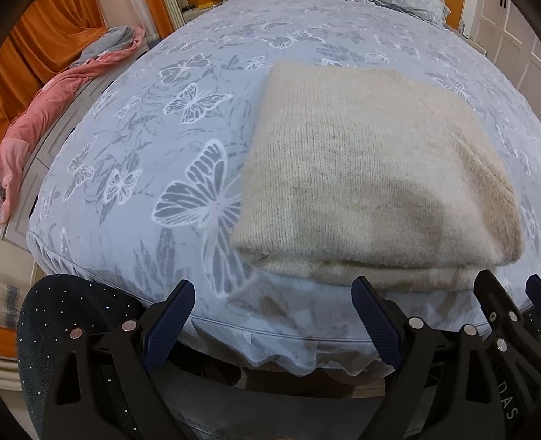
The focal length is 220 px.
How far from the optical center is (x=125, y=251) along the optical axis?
0.191 metres

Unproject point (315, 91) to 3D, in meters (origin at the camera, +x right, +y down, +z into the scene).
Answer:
(0.034, -0.097, 0.141)

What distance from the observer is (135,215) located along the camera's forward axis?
0.671 feet

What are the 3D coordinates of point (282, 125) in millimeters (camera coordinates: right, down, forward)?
(8, -60, 127)

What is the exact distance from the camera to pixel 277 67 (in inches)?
7.77

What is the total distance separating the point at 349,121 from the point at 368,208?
5.8 centimetres

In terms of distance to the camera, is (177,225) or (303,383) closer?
(177,225)

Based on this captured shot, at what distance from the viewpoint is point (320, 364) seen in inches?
6.97

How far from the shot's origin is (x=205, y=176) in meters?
0.212

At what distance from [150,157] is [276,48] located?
1.111 feet

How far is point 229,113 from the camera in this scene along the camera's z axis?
0.250m

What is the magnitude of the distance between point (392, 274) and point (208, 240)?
15.2 centimetres

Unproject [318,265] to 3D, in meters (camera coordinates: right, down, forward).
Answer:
(0.033, 0.031, 0.142)

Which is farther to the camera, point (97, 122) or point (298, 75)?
point (97, 122)

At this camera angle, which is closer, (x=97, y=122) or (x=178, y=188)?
(x=178, y=188)

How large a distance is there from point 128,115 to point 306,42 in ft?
1.301

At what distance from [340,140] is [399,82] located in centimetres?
14.5

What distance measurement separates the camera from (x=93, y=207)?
0.220 m

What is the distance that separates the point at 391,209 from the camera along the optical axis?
116mm

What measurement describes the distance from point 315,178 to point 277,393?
592 mm

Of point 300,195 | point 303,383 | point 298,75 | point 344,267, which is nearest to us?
point 300,195

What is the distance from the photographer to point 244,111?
24.8 cm

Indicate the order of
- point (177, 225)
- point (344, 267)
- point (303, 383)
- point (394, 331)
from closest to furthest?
1. point (394, 331)
2. point (344, 267)
3. point (177, 225)
4. point (303, 383)
